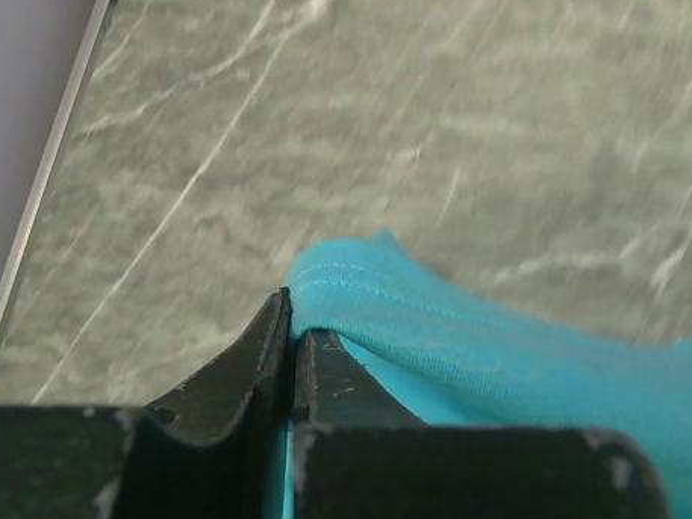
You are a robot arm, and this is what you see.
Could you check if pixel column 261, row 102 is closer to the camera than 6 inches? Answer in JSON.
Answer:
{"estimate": false}
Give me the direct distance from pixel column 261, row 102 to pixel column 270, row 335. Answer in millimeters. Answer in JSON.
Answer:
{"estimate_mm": 227}
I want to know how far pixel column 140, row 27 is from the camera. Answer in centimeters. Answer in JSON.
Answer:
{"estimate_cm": 34.8}
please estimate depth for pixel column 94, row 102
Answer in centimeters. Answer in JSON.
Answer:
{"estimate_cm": 34.6}
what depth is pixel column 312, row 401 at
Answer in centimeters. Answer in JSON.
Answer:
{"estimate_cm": 8.3}
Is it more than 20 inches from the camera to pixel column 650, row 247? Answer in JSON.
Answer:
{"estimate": false}
